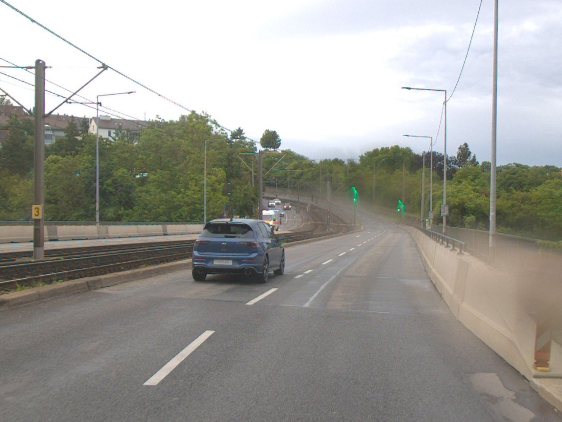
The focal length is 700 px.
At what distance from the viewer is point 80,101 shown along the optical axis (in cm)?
2113

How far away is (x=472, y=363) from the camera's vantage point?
7428 millimetres

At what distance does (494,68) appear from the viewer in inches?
887

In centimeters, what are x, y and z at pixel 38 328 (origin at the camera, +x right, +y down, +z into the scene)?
(-307, 142, 893)

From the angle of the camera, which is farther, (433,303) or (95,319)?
(433,303)

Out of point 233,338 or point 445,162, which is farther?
point 445,162

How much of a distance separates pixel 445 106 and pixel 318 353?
4565 cm

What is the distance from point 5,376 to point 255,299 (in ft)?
22.0

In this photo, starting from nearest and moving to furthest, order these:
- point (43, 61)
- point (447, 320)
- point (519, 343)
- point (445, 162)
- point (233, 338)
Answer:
point (519, 343) → point (233, 338) → point (447, 320) → point (43, 61) → point (445, 162)

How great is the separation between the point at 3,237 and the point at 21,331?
32227 mm

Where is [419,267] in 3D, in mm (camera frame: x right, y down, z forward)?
(4407, 1700, 22003)

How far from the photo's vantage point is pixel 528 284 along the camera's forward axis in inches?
610

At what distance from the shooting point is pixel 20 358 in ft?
23.9

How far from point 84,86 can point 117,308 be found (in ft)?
38.0

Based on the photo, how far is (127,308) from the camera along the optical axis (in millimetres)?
11223

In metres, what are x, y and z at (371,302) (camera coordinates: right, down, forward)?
(1.68, 1.61, 12.90)

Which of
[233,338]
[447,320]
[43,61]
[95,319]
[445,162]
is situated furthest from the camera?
[445,162]

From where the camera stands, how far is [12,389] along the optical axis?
599 centimetres

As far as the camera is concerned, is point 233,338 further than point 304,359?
Yes

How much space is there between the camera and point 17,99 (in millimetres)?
21504

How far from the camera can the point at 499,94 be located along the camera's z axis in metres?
22.6

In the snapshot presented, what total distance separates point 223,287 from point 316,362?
24.7 ft

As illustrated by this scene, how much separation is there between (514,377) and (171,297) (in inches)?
295
